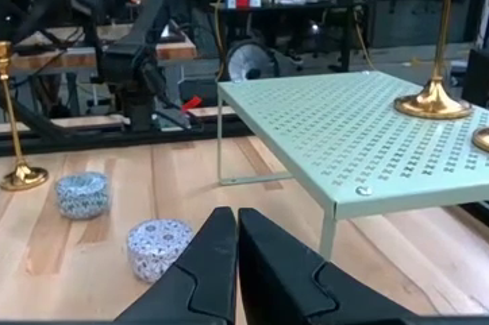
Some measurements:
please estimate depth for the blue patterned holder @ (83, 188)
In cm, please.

roughly 51.2 centimetres

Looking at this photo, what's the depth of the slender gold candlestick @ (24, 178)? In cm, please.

roughly 61.9 centimetres

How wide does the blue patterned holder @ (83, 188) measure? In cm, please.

roughly 6.0 centimetres

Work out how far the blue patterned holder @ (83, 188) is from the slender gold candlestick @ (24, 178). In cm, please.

roughly 15.5 centimetres

